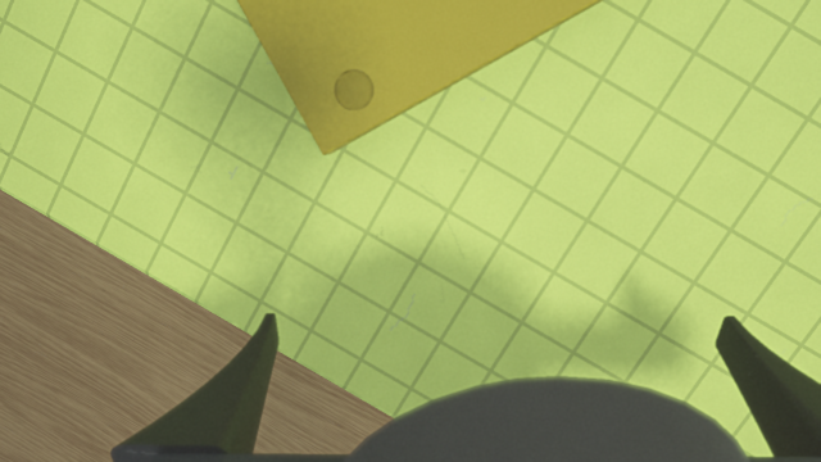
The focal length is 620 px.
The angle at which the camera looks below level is 79°.
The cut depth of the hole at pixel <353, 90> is 0.004 m.
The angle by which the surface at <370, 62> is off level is 0°.
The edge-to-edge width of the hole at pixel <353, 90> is 0.012 m.
